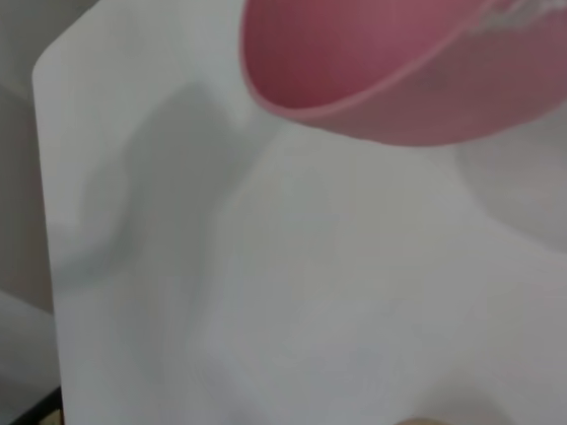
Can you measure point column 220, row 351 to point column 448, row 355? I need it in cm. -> ~12.6 cm
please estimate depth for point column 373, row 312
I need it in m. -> ~0.276 m
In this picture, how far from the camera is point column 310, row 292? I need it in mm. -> ~303 mm
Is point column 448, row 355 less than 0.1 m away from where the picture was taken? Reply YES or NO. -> NO
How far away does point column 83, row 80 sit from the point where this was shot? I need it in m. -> ~0.545 m
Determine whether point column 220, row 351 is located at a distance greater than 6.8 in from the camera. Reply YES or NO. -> YES
